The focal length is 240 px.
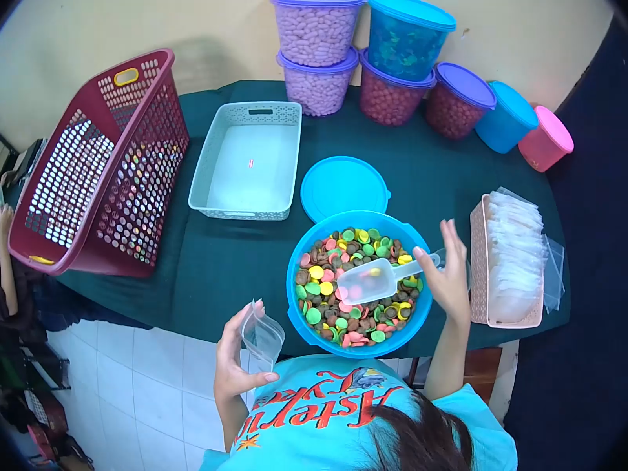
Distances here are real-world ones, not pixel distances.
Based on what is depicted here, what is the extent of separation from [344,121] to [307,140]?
128 mm

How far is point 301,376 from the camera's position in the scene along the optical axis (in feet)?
1.04

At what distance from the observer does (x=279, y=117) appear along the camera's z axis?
0.60 meters

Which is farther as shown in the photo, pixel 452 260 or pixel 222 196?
pixel 222 196

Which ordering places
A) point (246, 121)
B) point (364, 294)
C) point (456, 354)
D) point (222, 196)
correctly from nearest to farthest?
point (456, 354) → point (364, 294) → point (222, 196) → point (246, 121)

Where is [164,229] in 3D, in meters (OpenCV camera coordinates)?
(-0.377, -0.011, 0.525)

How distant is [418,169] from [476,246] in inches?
10.07

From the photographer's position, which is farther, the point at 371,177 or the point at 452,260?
the point at 371,177

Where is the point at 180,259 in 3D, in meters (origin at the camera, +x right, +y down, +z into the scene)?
(-0.312, 0.058, 0.498)

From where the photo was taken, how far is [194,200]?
470 millimetres

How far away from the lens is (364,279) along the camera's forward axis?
35.7cm

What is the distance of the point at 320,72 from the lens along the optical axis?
478 mm

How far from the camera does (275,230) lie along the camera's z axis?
53.0cm

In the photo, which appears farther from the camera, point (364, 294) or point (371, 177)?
point (371, 177)

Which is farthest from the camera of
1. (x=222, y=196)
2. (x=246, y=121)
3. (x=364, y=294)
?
(x=246, y=121)

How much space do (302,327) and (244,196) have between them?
35.4 cm

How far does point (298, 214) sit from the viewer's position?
1.802 ft

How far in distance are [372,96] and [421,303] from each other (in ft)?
1.74

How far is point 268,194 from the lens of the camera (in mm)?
545

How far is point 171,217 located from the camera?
532 mm

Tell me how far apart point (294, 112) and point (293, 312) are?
50.7 centimetres

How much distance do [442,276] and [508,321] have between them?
1.377 feet

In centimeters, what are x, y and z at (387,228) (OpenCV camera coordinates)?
(11.6, -1.0, 36.7)
